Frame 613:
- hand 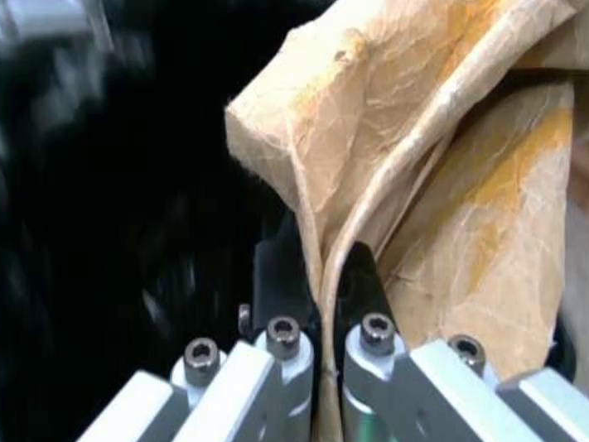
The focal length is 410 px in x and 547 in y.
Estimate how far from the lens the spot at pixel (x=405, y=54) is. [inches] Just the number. 5.2
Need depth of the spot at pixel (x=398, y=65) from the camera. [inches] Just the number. 5.2
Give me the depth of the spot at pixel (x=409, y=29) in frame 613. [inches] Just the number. 5.2
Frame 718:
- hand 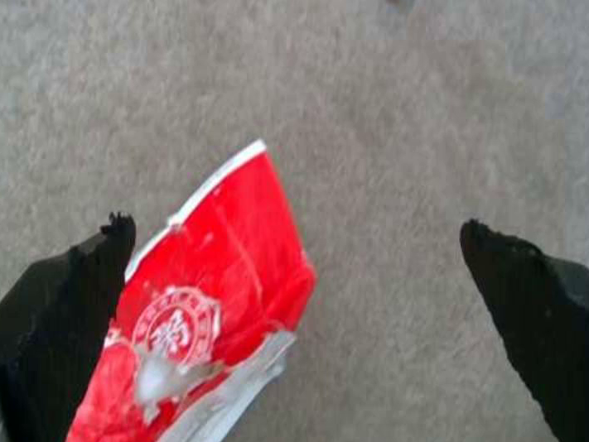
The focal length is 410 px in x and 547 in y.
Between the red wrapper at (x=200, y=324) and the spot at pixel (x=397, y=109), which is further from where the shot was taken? spot at pixel (x=397, y=109)
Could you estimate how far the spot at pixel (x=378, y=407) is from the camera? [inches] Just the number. 9.6
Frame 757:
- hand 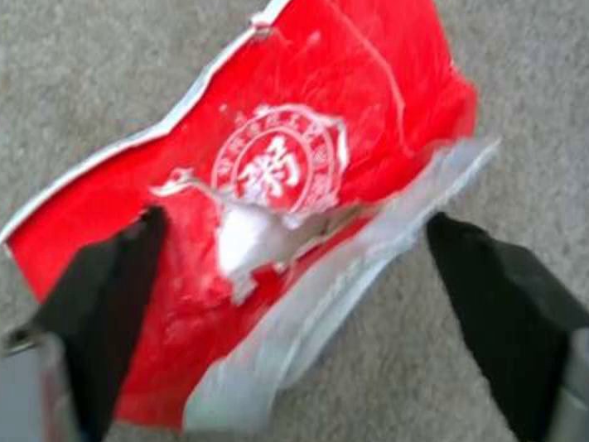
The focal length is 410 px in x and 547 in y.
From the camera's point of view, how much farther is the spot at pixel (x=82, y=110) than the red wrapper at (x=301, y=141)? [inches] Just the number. 1.0
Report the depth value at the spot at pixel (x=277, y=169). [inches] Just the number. 4.8
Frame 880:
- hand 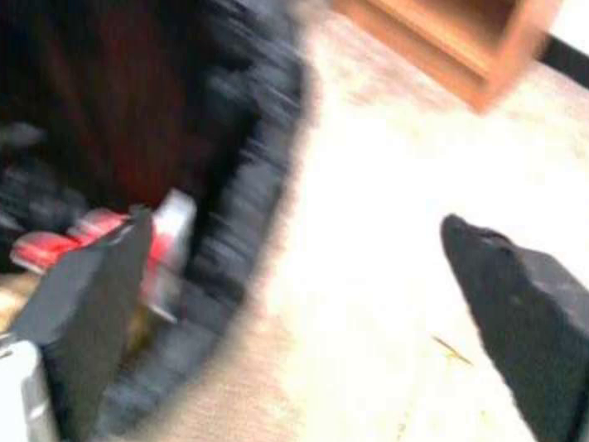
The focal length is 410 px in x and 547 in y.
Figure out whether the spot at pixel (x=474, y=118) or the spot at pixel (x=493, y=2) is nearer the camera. spot at pixel (x=474, y=118)
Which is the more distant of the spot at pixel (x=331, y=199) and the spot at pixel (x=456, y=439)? spot at pixel (x=331, y=199)
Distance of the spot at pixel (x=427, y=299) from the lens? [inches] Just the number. 21.9
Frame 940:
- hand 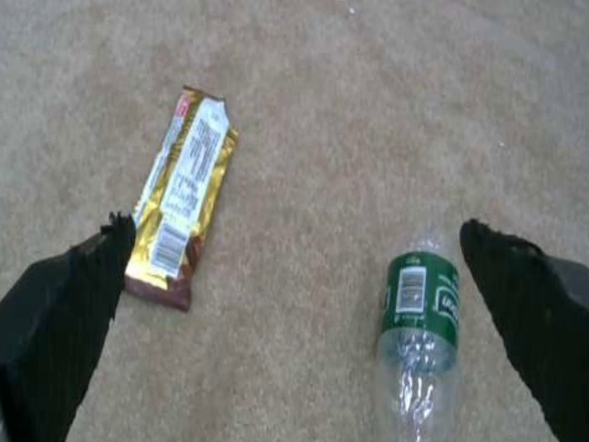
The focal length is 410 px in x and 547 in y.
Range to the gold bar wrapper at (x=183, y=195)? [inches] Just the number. 14.1
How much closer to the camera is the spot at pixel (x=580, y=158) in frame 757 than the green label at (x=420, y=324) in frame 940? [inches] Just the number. 4.2
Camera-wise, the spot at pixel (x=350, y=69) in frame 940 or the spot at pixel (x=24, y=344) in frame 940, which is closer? spot at pixel (x=24, y=344) in frame 940
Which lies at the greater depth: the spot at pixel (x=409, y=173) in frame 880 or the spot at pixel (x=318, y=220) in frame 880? spot at pixel (x=409, y=173) in frame 880
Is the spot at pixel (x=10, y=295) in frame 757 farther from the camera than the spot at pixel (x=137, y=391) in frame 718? No.
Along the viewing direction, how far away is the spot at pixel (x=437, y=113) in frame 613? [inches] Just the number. 5.1
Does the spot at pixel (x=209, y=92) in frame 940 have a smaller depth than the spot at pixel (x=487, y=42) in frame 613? No.
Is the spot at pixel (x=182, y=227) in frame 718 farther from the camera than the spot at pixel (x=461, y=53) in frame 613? Yes.
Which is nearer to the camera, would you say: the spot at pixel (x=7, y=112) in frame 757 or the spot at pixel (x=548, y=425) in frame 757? spot at pixel (x=548, y=425) in frame 757
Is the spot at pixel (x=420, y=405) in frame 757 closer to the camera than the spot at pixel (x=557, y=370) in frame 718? No.
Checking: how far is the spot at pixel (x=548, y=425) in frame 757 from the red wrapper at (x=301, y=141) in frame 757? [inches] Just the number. 3.2
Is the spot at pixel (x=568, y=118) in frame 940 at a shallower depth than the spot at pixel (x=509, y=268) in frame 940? No.
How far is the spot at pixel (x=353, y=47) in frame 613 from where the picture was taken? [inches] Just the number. 4.9
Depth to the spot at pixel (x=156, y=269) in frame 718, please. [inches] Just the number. 7.9
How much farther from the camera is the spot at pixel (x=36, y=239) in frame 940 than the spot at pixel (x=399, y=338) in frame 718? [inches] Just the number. 2.7
